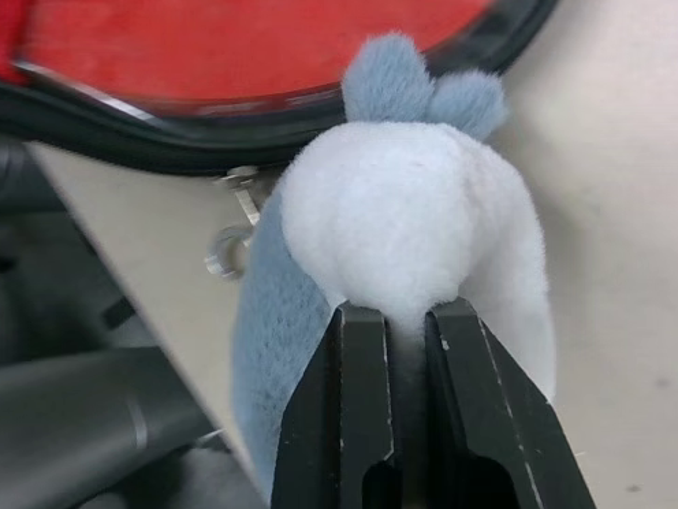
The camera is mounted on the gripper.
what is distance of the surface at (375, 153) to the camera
9 centimetres
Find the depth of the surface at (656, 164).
16 centimetres
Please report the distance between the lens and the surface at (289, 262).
10 centimetres
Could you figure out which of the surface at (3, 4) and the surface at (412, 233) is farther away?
the surface at (3, 4)
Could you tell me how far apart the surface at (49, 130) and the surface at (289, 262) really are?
10 centimetres
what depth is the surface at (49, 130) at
16 centimetres
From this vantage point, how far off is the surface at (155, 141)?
16 centimetres
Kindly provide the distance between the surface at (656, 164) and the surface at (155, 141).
15 centimetres
